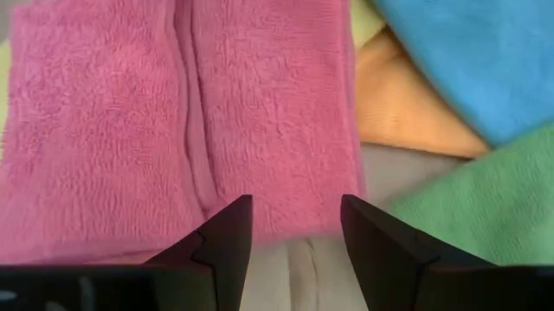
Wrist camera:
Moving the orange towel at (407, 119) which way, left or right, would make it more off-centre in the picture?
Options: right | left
right
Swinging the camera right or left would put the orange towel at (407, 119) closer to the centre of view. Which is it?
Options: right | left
right
